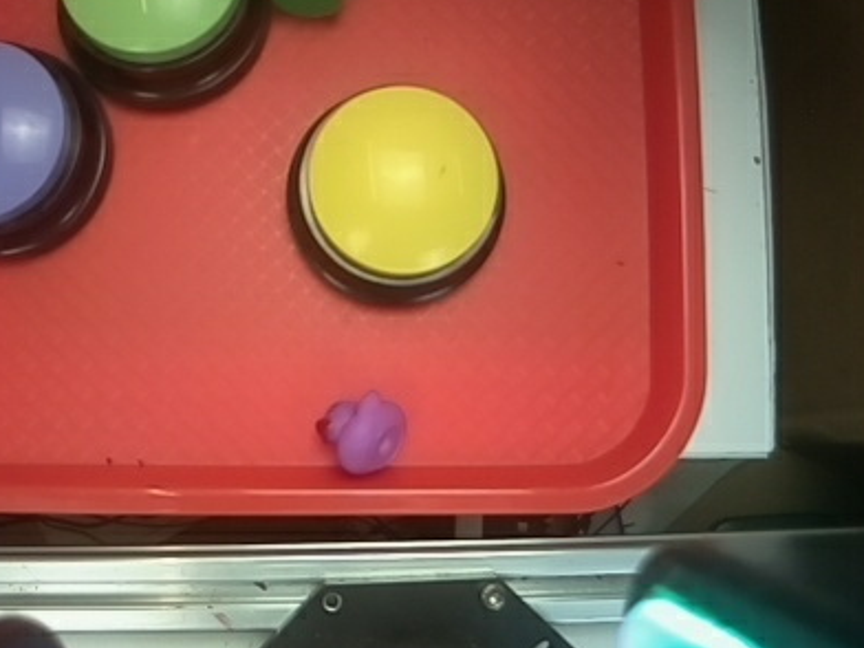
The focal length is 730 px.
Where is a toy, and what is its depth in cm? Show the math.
Position in the image: (366, 430)
Edges: (333, 450), (403, 414)
Size in pixels = √((403 − 333)² + (450 − 414)²) = 79 px
Actual size ≈ 3.0 cm
Distance = focal length × actual size / size in pixels = 730 × 3.0 / 79 = 27.7 cm
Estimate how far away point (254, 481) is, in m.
0.280
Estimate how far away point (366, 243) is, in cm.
26.4
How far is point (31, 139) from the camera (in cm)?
26.0
